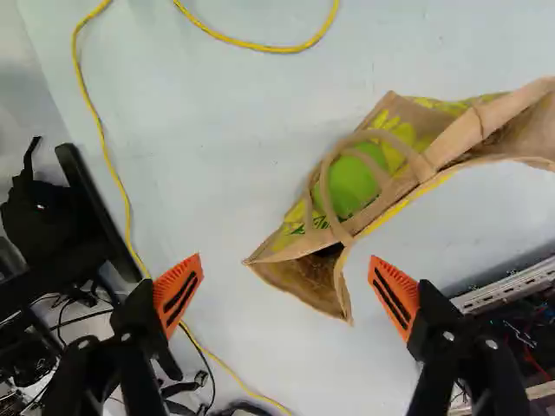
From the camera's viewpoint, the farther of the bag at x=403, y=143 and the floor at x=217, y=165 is the floor.
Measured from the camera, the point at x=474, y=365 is 10.1 cm away.
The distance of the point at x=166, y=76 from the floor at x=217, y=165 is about 25.9 cm.
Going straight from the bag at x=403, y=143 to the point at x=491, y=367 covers 28.8 cm.
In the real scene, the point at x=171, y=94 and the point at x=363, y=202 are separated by 58.4 cm, point to point.
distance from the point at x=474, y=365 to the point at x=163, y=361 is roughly 143.3 cm
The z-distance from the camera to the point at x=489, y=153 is 27.3 cm.
